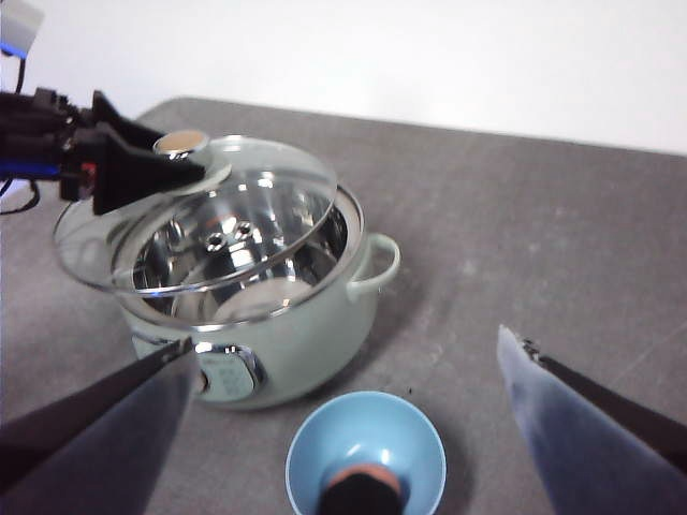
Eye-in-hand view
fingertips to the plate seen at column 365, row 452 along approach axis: 8.2 in.
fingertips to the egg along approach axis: 7.5 in.
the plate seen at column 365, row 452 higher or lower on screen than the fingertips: Lower.
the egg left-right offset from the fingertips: Right: 0.9 in.
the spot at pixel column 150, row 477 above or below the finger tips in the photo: Below.
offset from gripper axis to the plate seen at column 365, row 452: Right: 0.5 in; down: 9.1 in.
